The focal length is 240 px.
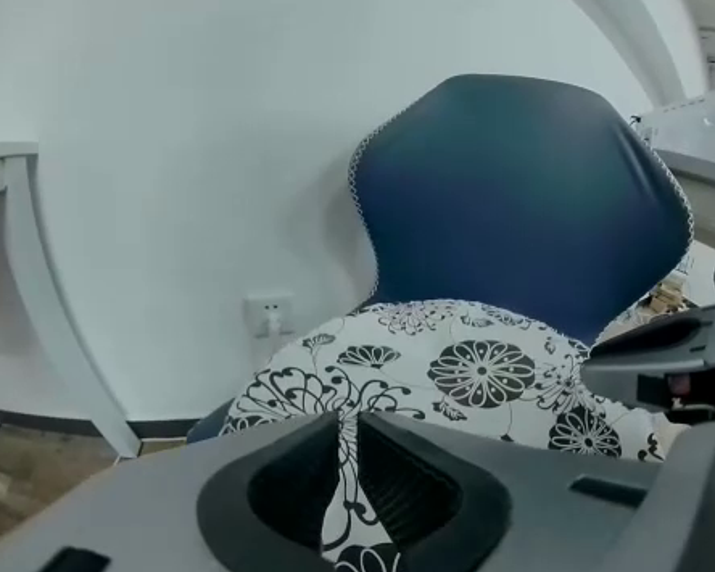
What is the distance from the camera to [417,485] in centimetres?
6.3

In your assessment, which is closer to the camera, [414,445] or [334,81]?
[414,445]

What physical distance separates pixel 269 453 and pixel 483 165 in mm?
383

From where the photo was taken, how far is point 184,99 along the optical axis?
0.902 feet

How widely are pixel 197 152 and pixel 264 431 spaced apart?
1.358 feet

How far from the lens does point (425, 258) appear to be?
36.4cm

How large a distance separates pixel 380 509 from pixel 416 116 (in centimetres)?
41.5

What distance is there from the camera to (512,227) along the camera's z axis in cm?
31.6

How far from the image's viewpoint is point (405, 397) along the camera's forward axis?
0.633ft

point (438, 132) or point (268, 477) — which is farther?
point (438, 132)

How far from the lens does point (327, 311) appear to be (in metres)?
0.468

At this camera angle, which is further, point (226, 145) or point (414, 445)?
point (226, 145)

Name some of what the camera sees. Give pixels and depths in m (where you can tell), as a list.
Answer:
- wall socket (268,313): 0.433 m
- cushion (477,368)

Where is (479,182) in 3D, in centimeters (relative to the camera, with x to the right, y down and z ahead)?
(17.0, -14.5, 30.8)

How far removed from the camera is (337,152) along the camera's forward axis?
37.5cm

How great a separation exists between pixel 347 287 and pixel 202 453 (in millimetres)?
407

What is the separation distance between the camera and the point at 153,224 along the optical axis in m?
0.324

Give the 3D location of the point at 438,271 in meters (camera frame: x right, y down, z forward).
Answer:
(0.125, -0.023, 0.364)
